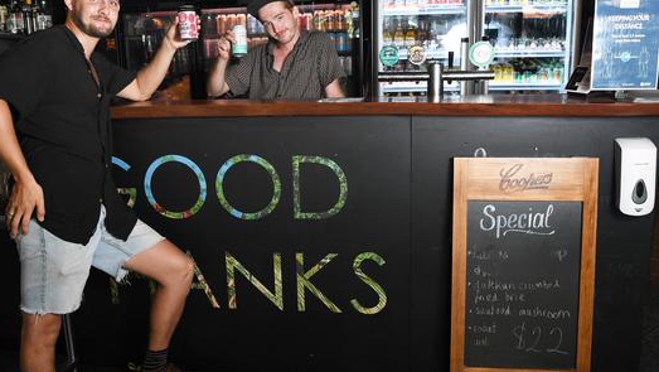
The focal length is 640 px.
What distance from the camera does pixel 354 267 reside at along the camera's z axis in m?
2.52

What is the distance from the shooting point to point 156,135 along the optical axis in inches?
100

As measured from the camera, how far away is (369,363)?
2.60 metres

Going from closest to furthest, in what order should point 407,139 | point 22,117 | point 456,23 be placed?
1. point 22,117
2. point 407,139
3. point 456,23

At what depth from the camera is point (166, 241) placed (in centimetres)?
237

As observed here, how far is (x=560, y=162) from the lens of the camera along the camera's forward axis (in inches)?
89.4

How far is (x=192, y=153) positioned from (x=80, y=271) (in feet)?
2.07

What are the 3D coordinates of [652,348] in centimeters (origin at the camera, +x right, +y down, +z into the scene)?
(158, 80, 311)

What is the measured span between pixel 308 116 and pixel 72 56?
33.4 inches

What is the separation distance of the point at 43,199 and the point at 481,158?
150 cm

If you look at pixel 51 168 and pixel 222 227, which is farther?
pixel 222 227

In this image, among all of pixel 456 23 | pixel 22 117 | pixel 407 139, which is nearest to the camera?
pixel 22 117

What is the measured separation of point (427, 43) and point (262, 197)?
3.13 m

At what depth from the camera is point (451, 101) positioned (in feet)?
7.72

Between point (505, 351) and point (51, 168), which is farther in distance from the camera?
point (505, 351)

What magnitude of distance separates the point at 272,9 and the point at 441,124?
1252 millimetres

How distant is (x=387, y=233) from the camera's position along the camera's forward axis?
248cm

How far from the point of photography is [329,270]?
2.54 meters

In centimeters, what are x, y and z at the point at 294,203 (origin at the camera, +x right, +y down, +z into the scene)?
(-14, 7, 250)

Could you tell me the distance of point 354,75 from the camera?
16.6 feet

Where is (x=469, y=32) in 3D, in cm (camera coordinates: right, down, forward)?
(109, -120, 493)

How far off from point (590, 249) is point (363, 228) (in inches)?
32.9
